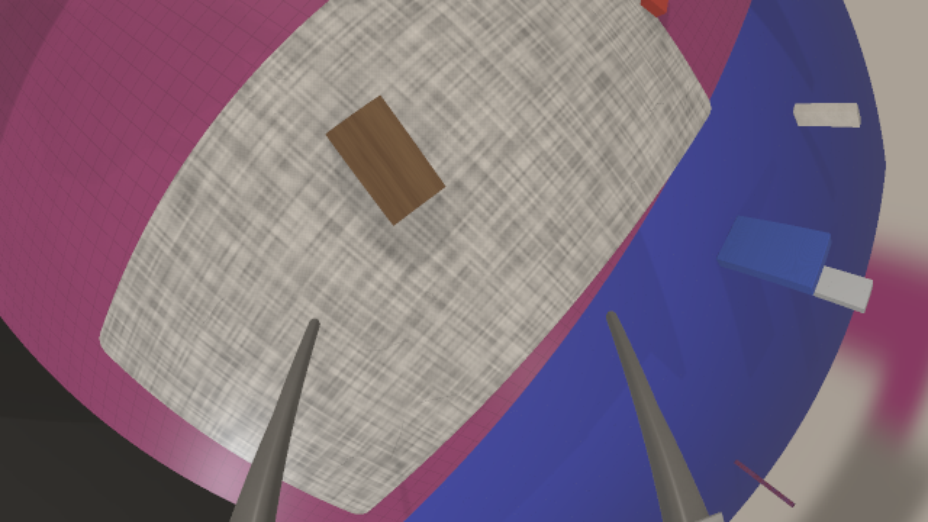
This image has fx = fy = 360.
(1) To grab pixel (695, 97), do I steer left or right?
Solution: right
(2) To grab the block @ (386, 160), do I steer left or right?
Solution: left
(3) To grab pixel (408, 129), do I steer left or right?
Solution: left
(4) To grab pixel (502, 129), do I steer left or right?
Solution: right
